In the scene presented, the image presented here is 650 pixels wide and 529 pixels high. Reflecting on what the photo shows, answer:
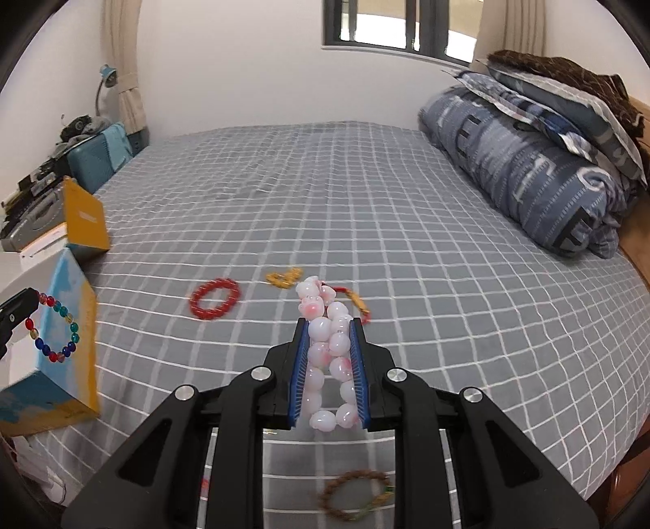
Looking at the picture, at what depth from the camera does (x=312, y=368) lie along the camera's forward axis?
0.104 m

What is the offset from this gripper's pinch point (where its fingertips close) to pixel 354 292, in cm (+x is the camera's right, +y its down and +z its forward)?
(3.0, 0.1, 21.1)

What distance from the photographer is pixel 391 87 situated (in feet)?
2.900

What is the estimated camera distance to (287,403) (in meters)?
0.065

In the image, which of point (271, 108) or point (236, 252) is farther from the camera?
point (271, 108)

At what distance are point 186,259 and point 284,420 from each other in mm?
410

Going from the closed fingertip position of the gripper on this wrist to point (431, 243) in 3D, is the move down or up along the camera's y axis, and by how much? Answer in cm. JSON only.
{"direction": "up", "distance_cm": 7.7}

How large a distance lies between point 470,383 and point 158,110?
1.551m

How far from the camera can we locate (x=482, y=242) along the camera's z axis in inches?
17.64

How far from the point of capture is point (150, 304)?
30.1cm

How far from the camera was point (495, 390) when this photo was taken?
219mm

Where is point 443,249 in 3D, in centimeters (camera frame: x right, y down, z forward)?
(20.3, -2.8, 42.5)

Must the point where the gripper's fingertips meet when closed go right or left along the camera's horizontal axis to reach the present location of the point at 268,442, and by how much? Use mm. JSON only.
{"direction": "left", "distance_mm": 61}

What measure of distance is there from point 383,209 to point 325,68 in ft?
2.594

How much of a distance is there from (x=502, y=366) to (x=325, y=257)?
308 millimetres

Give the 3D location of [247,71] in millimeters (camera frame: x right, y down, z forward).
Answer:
(-376, -864, 822)

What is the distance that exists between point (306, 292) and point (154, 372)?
25.2 centimetres

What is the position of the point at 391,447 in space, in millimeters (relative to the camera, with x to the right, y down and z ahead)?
(57, 173, 187)

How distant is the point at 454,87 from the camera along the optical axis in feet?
2.594

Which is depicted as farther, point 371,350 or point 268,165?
point 268,165

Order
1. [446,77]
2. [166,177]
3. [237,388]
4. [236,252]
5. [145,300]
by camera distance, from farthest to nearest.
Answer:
[446,77]
[166,177]
[236,252]
[145,300]
[237,388]

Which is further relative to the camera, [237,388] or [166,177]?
[166,177]

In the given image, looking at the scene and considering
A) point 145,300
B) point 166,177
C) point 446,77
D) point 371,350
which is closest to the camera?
point 371,350

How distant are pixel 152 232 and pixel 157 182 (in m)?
0.381

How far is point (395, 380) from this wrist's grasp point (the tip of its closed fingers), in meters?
0.062

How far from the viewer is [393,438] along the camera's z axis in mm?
195

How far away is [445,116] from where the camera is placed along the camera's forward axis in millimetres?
748
